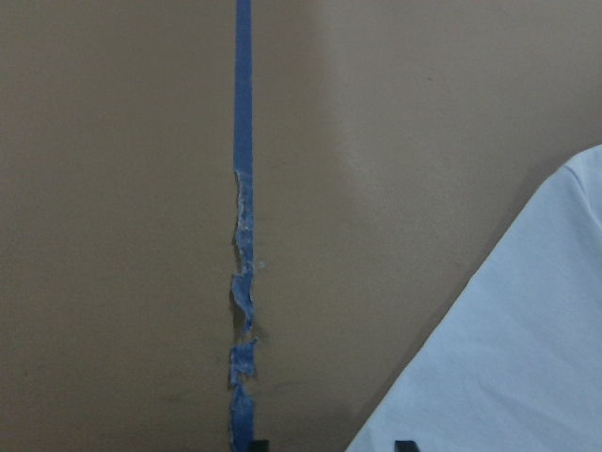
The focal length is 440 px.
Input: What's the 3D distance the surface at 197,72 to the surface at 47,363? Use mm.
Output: 174 millimeters
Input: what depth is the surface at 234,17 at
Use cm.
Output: 28.8 centimeters
